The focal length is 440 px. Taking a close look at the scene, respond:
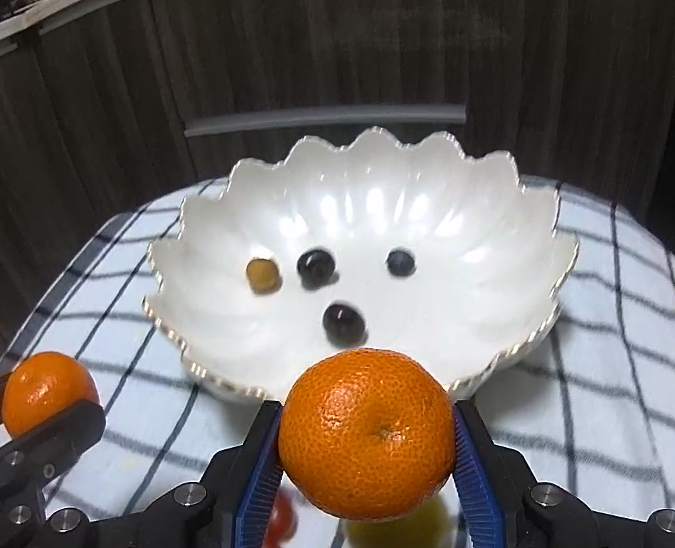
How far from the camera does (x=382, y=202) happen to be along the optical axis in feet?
1.234

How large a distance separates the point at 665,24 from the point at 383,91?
0.547 m

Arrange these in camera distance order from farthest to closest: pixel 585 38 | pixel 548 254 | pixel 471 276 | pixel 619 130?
pixel 619 130 → pixel 585 38 → pixel 471 276 → pixel 548 254

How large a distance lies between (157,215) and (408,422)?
426 millimetres

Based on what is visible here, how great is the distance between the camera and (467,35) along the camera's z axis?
25.35 inches

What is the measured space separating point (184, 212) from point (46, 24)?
2.819 feet

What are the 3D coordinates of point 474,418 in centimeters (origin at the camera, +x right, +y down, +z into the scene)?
(3.3, 3.5, 9.9)

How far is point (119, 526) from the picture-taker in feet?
0.218

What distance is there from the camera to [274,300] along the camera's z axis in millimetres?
321

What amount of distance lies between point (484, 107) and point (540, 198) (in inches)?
20.55

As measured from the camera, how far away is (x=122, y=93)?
32.49 inches

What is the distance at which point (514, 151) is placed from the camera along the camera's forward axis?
76.6 centimetres

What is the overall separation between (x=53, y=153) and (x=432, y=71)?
89.5 cm

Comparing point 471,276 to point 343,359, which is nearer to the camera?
point 343,359

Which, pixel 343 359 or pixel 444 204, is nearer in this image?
pixel 343 359

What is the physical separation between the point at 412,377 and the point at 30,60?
1135mm

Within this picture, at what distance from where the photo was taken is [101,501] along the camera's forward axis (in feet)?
0.697

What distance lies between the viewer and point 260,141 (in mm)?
858

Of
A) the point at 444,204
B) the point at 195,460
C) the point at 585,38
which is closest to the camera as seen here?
the point at 195,460

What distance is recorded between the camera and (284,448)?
0.101m

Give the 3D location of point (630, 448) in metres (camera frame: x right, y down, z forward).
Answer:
(0.160, 0.095, 0.187)

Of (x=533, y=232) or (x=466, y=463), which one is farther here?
(x=533, y=232)

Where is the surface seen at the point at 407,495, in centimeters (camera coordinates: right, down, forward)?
(1.6, 5.1, 9.1)
